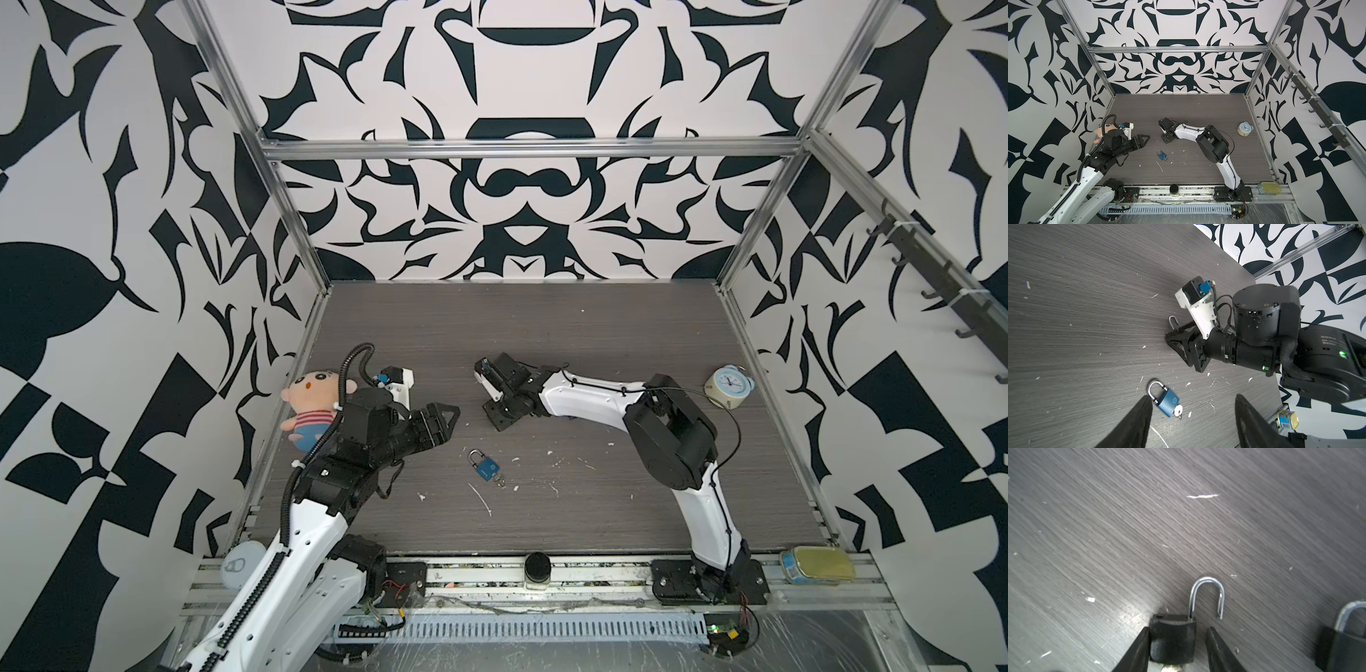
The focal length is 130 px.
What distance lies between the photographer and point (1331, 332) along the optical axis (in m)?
0.168

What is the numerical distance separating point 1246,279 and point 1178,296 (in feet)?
2.071

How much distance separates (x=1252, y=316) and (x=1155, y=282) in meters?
0.251

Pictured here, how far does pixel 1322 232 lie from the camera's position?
23.89 inches

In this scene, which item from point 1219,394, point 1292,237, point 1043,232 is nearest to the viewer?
point 1043,232

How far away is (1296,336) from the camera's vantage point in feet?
0.477

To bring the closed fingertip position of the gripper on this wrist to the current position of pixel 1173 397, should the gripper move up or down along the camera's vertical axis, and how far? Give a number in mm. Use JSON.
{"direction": "down", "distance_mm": 77}

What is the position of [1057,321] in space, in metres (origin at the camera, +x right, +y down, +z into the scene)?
(-0.197, -0.012, 0.183)

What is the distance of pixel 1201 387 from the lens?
0.327 m

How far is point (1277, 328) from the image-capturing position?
5.78 inches

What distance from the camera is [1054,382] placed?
16.8 cm

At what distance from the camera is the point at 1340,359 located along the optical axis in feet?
0.472

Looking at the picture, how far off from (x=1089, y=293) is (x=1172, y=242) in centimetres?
28.1

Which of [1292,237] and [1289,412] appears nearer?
[1289,412]

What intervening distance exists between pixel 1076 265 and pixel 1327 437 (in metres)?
1.023

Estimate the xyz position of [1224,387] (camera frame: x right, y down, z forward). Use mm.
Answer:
(100, 160, 382)

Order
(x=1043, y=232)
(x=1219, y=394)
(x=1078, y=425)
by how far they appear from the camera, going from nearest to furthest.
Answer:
1. (x=1078, y=425)
2. (x=1043, y=232)
3. (x=1219, y=394)

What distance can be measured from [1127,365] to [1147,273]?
0.662 feet

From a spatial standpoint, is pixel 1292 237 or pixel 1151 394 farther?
pixel 1292 237

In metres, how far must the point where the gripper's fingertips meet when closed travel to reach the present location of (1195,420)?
0.247

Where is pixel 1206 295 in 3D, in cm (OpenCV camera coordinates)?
(2.4, -5.3, 20.0)

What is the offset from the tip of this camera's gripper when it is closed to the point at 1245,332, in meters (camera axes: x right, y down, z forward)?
(0.069, -0.049, 0.067)

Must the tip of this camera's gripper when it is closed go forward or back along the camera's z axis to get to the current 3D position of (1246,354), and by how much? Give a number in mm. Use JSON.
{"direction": "forward", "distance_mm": 94}

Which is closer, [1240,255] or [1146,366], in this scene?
[1146,366]

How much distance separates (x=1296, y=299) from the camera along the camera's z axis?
13.2 cm

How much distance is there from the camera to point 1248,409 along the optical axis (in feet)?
0.247

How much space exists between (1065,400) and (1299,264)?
3.349 feet
